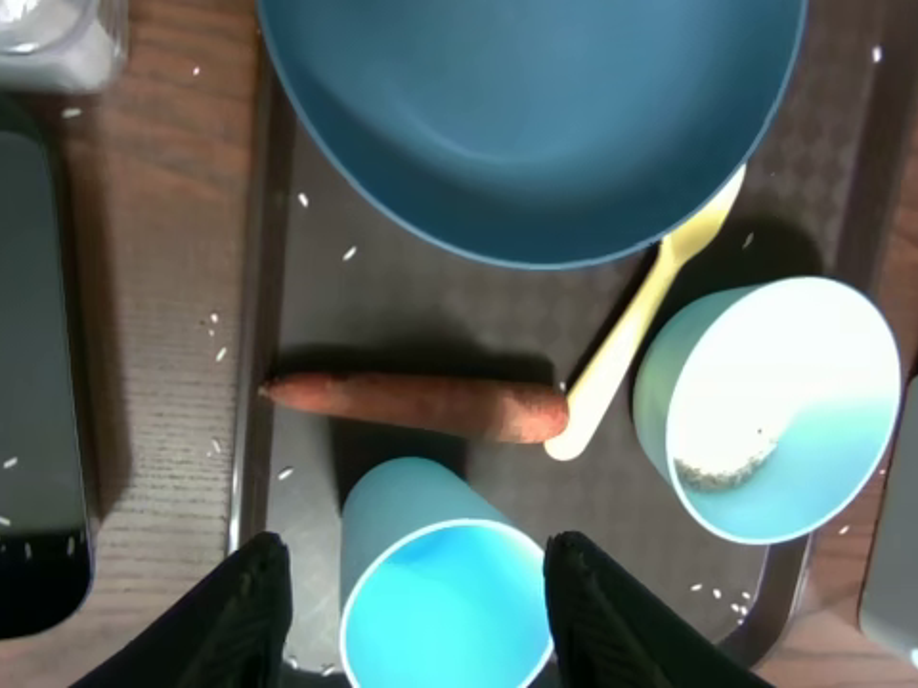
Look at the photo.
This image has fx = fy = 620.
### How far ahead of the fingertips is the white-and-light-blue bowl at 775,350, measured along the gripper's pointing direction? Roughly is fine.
~20 centimeters.

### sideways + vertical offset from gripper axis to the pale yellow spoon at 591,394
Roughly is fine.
Right: 8 centimeters / down: 7 centimeters.

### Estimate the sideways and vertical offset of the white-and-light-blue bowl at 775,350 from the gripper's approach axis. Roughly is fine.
Right: 18 centimeters / down: 6 centimeters.

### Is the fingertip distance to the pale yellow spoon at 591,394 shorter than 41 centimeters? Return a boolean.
True

